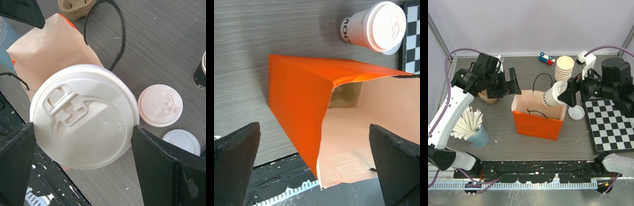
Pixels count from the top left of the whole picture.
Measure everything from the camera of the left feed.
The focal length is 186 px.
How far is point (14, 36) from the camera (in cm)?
51.3
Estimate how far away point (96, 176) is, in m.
0.489
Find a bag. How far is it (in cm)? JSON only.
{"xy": [52, 51], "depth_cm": 28.9}
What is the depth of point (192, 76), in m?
0.489
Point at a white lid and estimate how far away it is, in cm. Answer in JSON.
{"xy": [84, 116], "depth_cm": 14.0}
